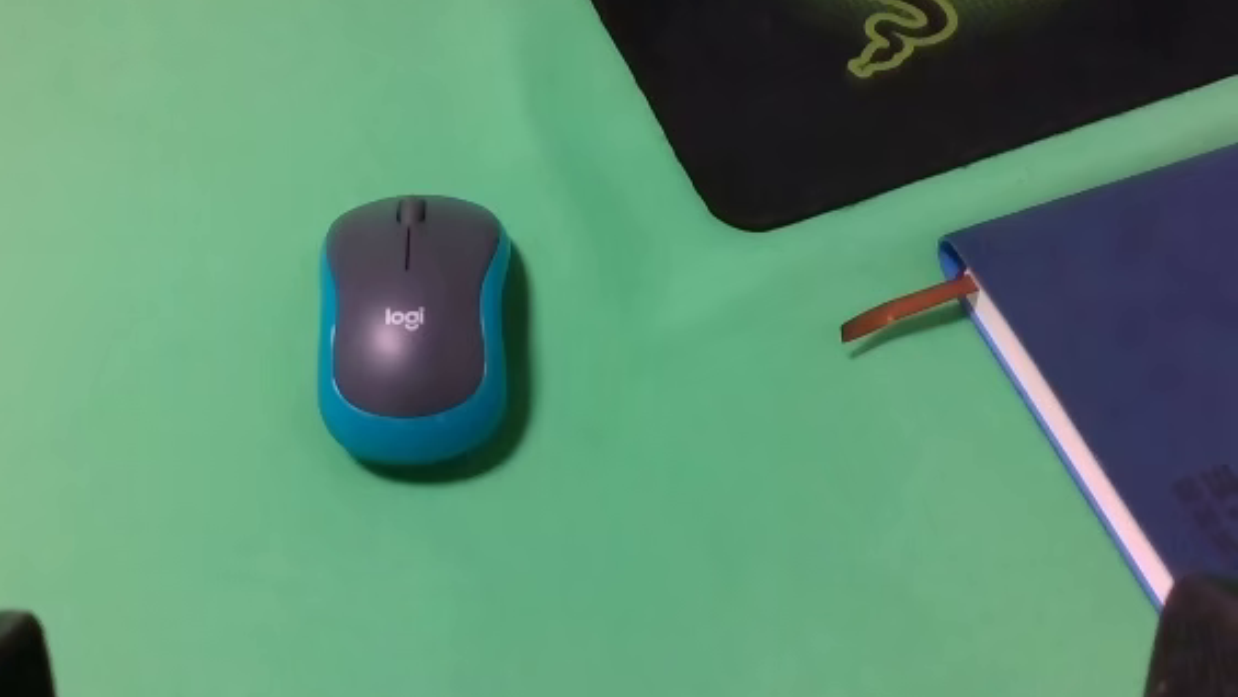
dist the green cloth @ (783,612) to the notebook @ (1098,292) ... 5.6 inches.
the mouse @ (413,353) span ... 3.3 inches.
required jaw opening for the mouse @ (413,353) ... 2.1 inches.
